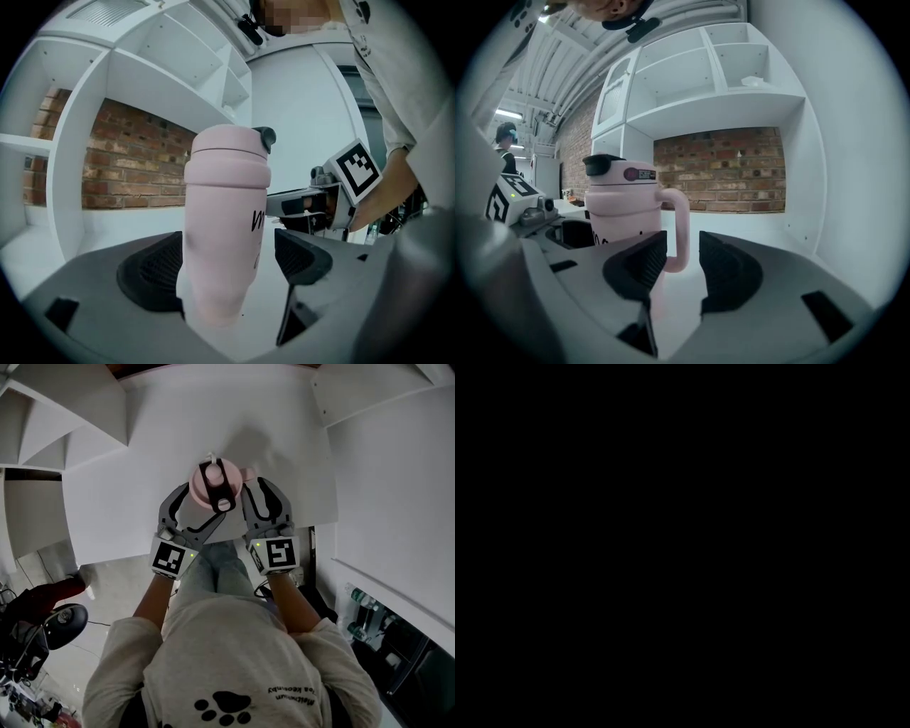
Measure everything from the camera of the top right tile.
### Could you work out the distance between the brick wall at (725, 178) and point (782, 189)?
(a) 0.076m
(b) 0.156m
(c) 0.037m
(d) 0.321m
(d)

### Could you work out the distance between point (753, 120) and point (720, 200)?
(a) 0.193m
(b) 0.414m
(b)

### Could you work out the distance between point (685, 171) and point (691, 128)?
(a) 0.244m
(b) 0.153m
(a)

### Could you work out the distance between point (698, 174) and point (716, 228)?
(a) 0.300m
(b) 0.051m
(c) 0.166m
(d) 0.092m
(a)

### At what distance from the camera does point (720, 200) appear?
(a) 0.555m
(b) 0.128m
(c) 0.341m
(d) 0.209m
(a)

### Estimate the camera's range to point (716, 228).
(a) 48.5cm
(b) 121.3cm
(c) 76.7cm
(a)

